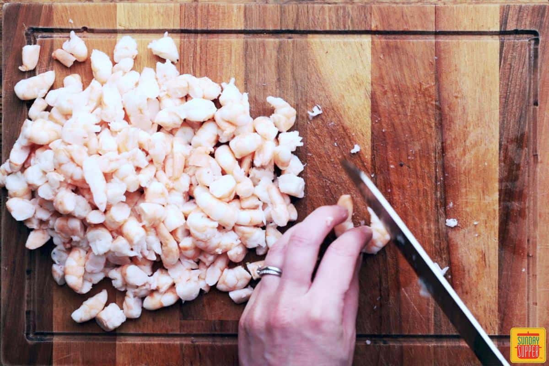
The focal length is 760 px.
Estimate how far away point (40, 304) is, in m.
0.715
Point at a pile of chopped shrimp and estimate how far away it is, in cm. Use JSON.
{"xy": [149, 179], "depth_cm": 67.5}
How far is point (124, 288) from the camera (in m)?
0.702
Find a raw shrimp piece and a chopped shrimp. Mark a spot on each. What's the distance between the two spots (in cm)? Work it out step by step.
Raw shrimp piece: at (95, 182), depth ≈ 65.6 cm
Chopped shrimp: at (376, 234), depth ≈ 69.0 cm
Offset in the image plane ≈ 25.2 cm
Depth offset = 69.0 - 65.6 = 3.4 cm
Total distance = √(offset in the image plane² + depth offset²) = √(25.2² + 3.4²) = 25.4 cm
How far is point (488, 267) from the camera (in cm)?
70.4
